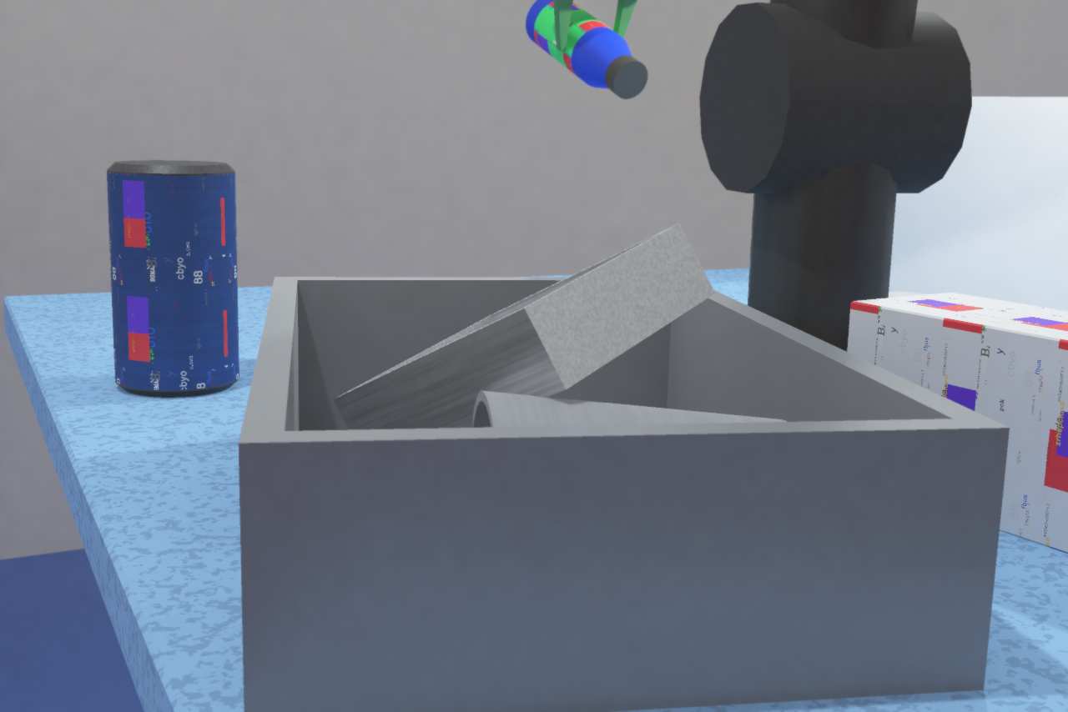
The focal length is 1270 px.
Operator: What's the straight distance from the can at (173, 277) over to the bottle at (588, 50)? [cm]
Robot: Close to 42.5 cm.
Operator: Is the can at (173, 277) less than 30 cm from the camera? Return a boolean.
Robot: False
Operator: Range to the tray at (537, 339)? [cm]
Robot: 37.6 cm or so.
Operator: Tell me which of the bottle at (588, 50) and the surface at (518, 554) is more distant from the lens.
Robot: The bottle at (588, 50) lies farther out.
